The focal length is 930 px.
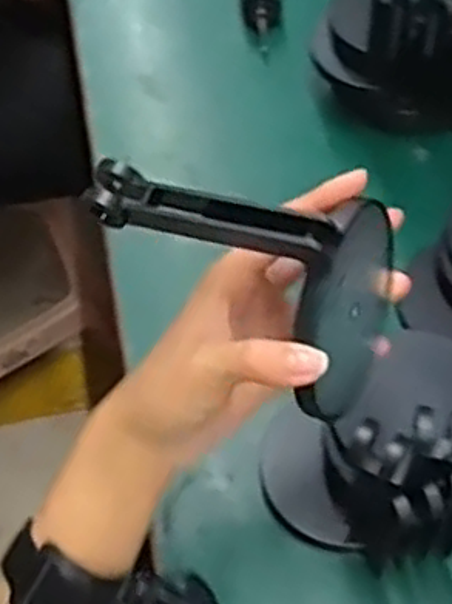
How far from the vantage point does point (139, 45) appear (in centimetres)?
76.1

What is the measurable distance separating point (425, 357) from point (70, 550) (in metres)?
0.248

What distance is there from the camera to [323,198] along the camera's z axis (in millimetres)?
405

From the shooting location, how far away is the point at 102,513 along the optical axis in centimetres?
42.1

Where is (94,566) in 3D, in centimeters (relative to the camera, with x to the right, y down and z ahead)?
(-5.8, 11.8, 42.2)

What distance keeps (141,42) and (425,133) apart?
243 millimetres

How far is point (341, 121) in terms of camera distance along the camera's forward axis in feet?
2.385

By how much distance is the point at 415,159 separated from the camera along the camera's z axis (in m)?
0.696

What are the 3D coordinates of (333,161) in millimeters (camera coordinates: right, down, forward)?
(83, -107, 710)

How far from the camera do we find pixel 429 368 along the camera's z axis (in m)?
0.555

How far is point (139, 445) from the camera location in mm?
419

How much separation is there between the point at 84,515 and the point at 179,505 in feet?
0.472

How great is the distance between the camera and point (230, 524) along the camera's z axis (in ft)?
1.812

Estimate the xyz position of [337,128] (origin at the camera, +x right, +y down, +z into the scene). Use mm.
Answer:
(87, -135, 723)

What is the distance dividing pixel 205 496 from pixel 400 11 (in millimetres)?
339

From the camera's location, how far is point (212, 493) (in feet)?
1.846

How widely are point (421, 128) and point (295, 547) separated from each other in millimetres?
333
